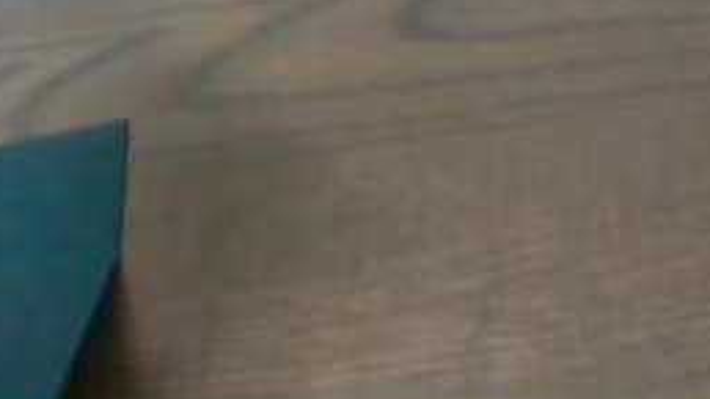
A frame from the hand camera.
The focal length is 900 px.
Does the spot at (389, 125) appear closer to the camera than the spot at (4, 136) in this picture?
Yes
How far does the camera sit from the spot at (491, 193)? Tell me briefly.
The depth is 41.7 cm.
Pick the nearer of the spot at (232, 89) and the spot at (538, 356). Tell me briefly.
The spot at (538, 356) is nearer.
What's the straight distance from the spot at (188, 136) over to the spot at (681, 92)? Tell me briefly.
Somewhere around 25.7 cm.
Let me know the depth of the spot at (188, 136). Tell me briefly.
I'd estimate 49.1 cm.
How long would a straight line from the spot at (4, 136) to the spot at (232, 89) be? Tell me briefly.
Best guess: 14.7 cm.
